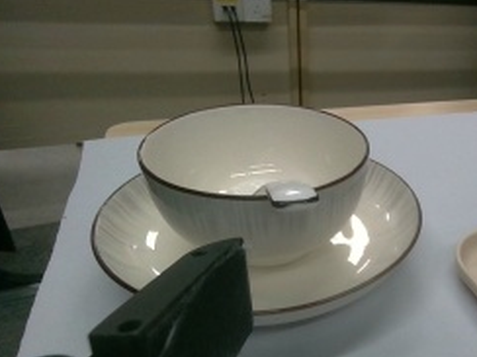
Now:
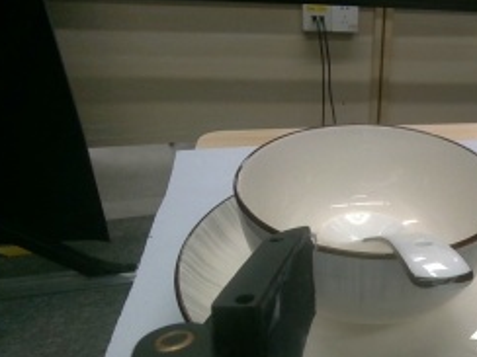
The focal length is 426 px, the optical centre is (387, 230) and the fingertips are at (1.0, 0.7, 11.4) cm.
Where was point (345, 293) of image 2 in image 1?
[236, 231]
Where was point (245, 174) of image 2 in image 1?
[149, 146]
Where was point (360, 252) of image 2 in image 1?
[243, 196]
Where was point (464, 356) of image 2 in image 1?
[346, 279]
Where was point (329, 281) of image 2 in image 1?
[222, 222]
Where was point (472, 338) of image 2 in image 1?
[352, 265]
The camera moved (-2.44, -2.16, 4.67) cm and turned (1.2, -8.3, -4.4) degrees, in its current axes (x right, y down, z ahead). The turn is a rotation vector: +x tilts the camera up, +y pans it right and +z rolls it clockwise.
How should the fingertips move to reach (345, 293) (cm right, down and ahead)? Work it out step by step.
In image 1: (236, 231)
Lens distortion: small
With the camera's turn undone = (236, 231) rotated by (-1.2, 8.3, 4.4) degrees = (302, 231)
Shift in y = 231 - 293 = -62 px
Pixels from centre = 231 - 230 = 1 px
Depth = (focal length * move down - pixels from centre * move ahead) / shift = (426 * (-2.16) - 1 * 4.67) / (-62) = (-920.16 - 4.67) / (-62) = -924.83 / (-62) = 14.9 cm
Right of the camera = (x - centre x) * depth / focal length = (345 - 387) * 14.9 / 426 = -1.5 cm
Down from the camera = (y - centre y) * depth / focal length = (293 - 230) * 14.9 / 426 = 2.2 cm
From the fingertips = (right, down, depth) - fingertips = (-1.5, 2.2, 14.9) - (1.0, 0.7, 11.4) = (-2.5, 1.5, 3.5) cm
Between the fingers? no
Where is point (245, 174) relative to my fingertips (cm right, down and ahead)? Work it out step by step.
In image 1: (149, 146)
Lens distortion: small
With the camera's turn undone = (149, 146) rotated by (-1.2, 8.3, 4.4) degrees = (231, 146)
Shift in y = 146 - 174 = -28 px
Pixels from centre = 146 - 230 = -84 px
Depth = (focal length * move down - pixels from centre * move ahead) / shift = (426 * (-2.16) - (-84) * 4.67) / (-28) = (-920.16 - (-392.28)) / (-28) = -527.88 / (-28) = 18.9 cm
Right of the camera = (x - centre x) * depth / focal length = (245 - 387) * 18.9 / 426 = -6.3 cm
Down from the camera = (y - centre y) * depth / focal length = (174 - 230) * 18.9 / 426 = -2.5 cm
From the fingertips = (right, down, depth) - fingertips = (-6.3, -2.5, 18.9) - (1.0, 0.7, 11.4) = (-7.3, -3.2, 7.5) cm
Between the fingers? no
